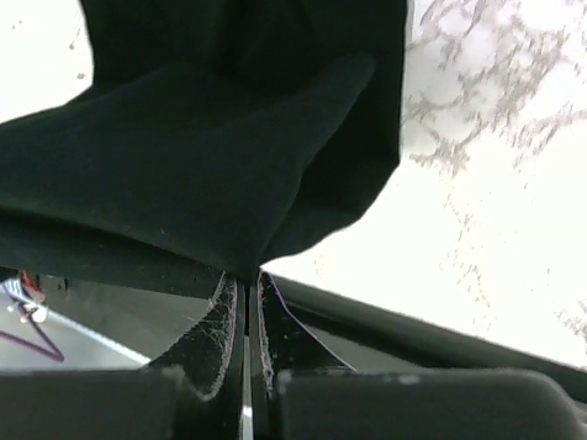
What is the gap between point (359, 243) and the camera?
34.0cm

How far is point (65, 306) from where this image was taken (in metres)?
0.552

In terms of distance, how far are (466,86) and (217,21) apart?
158 millimetres

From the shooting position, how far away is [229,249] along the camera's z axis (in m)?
0.160

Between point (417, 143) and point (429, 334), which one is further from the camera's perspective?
point (429, 334)

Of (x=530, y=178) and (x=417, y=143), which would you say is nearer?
(x=530, y=178)

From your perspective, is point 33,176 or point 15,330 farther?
point 15,330

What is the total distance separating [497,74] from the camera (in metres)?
0.263

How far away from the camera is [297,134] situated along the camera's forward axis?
230 millimetres

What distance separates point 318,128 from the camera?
0.241m

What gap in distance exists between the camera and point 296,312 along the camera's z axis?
1.287 ft

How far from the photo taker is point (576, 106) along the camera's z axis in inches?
9.91

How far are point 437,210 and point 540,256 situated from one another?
62 millimetres

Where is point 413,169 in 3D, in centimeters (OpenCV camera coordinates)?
(7.3, -3.1, 30.3)

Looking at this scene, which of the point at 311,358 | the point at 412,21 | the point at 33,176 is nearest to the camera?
the point at 311,358

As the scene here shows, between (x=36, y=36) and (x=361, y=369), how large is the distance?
0.406m

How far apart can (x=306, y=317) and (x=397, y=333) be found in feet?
0.242

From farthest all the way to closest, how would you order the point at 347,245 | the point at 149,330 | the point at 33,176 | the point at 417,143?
1. the point at 149,330
2. the point at 347,245
3. the point at 417,143
4. the point at 33,176

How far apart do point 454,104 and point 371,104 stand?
46mm

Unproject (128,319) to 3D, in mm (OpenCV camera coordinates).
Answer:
(-174, 106, 498)

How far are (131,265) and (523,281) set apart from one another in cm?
22.8

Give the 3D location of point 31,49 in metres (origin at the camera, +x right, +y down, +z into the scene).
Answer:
(-0.245, -0.160, 0.429)

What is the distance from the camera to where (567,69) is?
24.8cm
